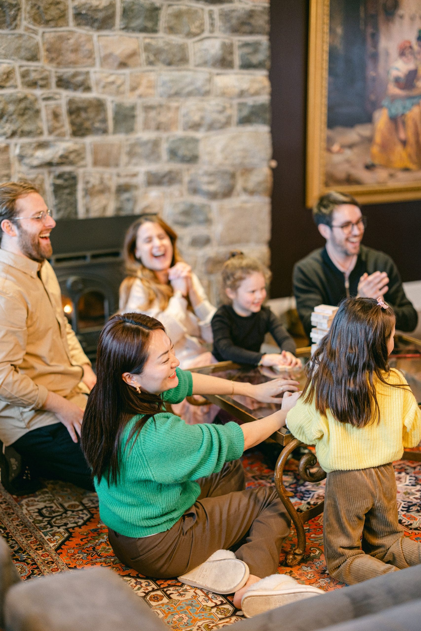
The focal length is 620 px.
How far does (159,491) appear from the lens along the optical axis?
187 centimetres

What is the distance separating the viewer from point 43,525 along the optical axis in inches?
94.1

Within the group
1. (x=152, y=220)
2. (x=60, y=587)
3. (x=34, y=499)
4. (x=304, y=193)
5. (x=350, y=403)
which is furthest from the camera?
(x=304, y=193)

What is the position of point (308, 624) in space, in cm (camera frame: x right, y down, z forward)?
(18, 57, 115)

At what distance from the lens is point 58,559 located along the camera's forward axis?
7.07 feet

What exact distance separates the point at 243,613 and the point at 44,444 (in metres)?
1.08

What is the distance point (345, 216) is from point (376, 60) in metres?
2.13

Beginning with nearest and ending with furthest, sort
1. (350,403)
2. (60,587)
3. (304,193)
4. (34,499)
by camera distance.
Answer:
(60,587), (350,403), (34,499), (304,193)

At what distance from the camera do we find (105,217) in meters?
3.96

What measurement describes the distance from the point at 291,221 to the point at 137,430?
10.6 feet

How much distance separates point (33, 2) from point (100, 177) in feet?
3.36

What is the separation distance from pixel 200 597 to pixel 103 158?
2.78 m

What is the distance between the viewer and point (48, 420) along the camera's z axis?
253 centimetres

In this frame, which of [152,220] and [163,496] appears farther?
[152,220]

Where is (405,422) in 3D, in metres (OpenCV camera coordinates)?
(0.59, 0.32, 1.87)

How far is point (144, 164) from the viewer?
4004mm

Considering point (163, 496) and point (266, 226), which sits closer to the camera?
point (163, 496)

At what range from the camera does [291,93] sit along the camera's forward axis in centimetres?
446

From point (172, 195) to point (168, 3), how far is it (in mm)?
1146

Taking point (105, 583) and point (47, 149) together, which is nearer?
point (105, 583)

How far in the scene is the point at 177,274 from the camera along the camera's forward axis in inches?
122

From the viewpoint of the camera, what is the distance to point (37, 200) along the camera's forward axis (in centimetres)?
257

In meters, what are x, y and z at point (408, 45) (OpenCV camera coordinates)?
(1.47, -2.00, 4.62)
